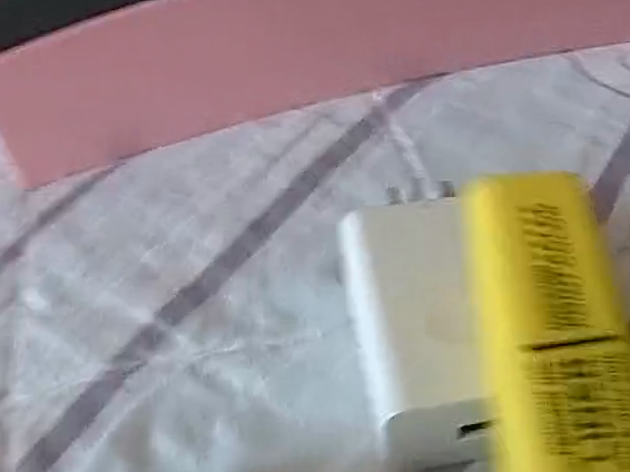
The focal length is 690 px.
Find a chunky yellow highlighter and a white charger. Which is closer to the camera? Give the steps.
Chunky yellow highlighter: pixel (589, 471), depth ≈ 9.4 cm
White charger: pixel (414, 351), depth ≈ 11.7 cm
Depths: 9.4 < 11.7
Closer to the camera: chunky yellow highlighter
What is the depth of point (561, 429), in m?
0.096
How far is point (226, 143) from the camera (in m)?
0.188
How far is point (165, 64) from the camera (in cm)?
17.3
